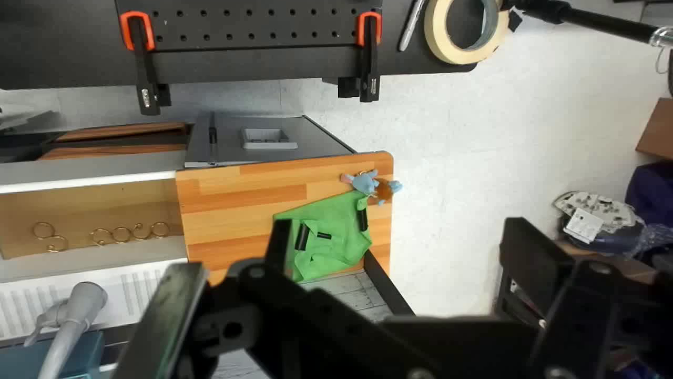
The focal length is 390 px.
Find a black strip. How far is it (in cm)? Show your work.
Location: (302, 236)
Edges: (299, 250), (304, 224)
Apparent span = √((304 - 299)² + (250 - 224)²) = 26 px
Actual span ≈ 5.2 cm
Depth = focal length × actual span / apparent span = 390 × 5.2 / 26 = 78.0 cm
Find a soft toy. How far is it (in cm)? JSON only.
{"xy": [379, 188], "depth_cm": 73.7}
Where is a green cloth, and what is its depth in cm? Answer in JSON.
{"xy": [328, 215], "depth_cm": 73.3}
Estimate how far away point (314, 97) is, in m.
1.23
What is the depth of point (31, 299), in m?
0.65
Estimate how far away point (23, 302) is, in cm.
64.7
